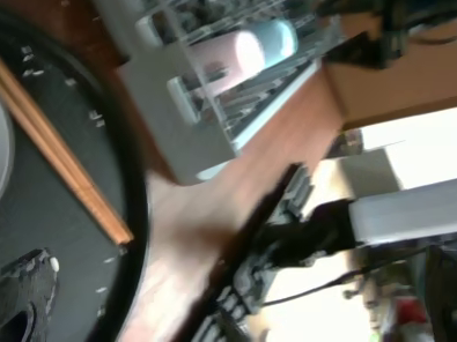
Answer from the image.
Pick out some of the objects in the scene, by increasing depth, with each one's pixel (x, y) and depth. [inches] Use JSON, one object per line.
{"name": "pink cup", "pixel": [240, 56], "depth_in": 18.0}
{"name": "light blue cup", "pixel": [278, 41], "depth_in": 21.1}

